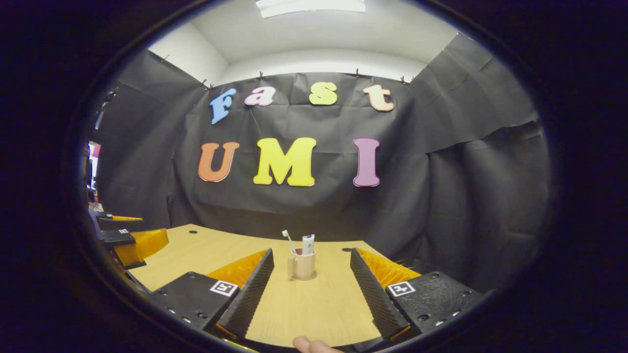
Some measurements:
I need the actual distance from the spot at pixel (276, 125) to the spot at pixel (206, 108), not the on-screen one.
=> approx 76.0cm
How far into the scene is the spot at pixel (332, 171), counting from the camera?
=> It's 87.3cm away.
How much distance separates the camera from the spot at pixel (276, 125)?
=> Somewhere near 93.0cm.
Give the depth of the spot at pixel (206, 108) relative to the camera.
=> 96.9cm.
